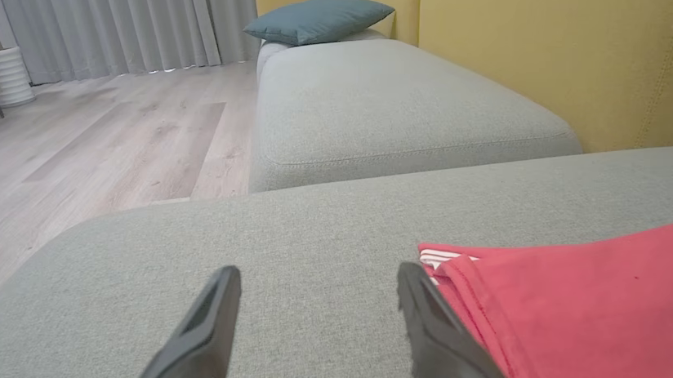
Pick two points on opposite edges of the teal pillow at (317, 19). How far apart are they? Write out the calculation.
Physical size ≈ 65.7 cm
Edge pixels: (244, 29), (393, 10)
Size in pixels = sqrt((393 - 244)^2 + (29 - 10)^2) = 150 px
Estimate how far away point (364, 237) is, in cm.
35.1
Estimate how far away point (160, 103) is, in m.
2.455
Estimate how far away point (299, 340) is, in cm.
26.1
